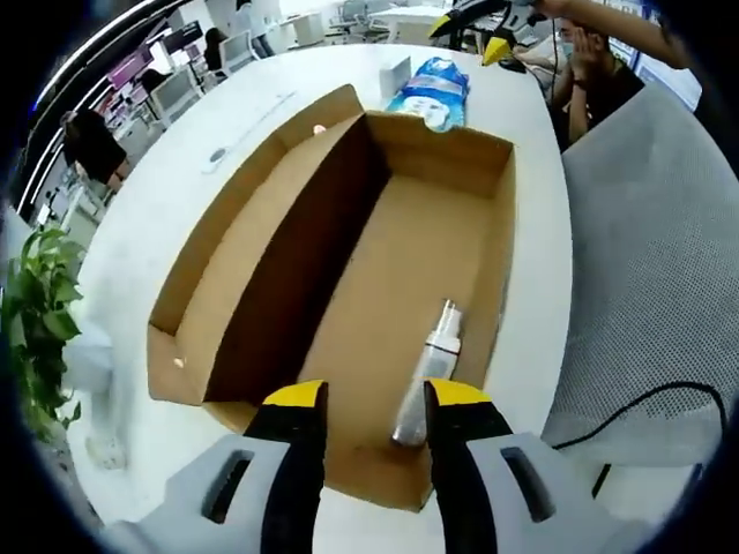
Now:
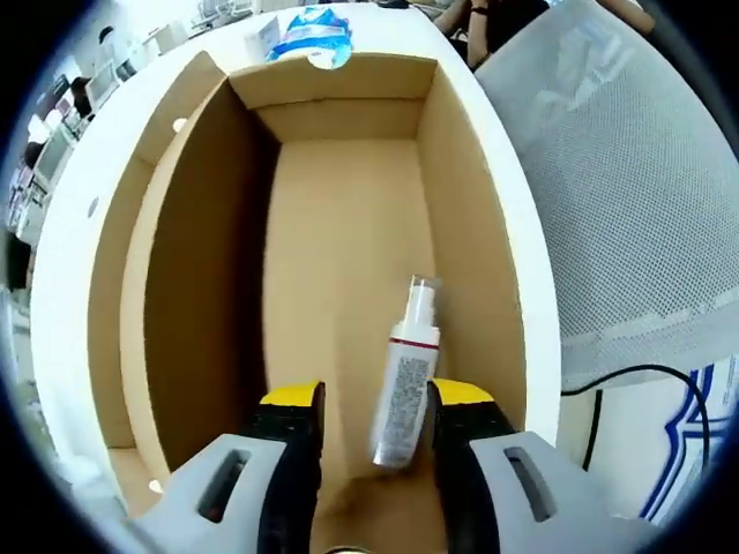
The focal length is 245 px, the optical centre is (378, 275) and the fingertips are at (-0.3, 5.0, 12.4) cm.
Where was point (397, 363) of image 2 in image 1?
[426, 362]
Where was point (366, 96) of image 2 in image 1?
[460, 158]
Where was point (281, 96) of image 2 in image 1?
[399, 138]
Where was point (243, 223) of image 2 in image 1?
[345, 222]
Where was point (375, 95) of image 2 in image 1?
[467, 158]
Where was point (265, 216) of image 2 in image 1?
[362, 227]
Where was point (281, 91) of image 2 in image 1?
[399, 135]
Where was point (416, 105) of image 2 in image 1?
[495, 175]
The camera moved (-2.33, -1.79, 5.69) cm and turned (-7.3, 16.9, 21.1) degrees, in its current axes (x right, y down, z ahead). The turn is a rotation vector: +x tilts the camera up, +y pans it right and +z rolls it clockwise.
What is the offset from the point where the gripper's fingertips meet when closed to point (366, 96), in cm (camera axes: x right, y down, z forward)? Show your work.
Match in image 1: (460, 158)
Lens distortion: too large to triangulate
Depth ≈ 15.0 cm
Right of the camera ≈ -0.9 cm
Down from the camera ≈ -13.6 cm
Offset = (right, down, depth) − fingertips = (-0.9, -13.6, 15.0) − (-0.3, 5.0, 12.4) = (-0.6, -18.6, 2.6) cm
Would the fingertips close on that exact spot? no
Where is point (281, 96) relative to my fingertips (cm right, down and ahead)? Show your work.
Match in image 1: (399, 138)
Lens distortion: too large to triangulate
Depth ≈ 13.5 cm
Right of the camera ≈ -7.2 cm
Down from the camera ≈ -13.3 cm
Offset = (right, down, depth) − fingertips = (-7.2, -13.3, 13.5) − (-0.3, 5.0, 12.4) = (-6.9, -18.3, 1.1) cm
Would the fingertips close on that exact spot? no
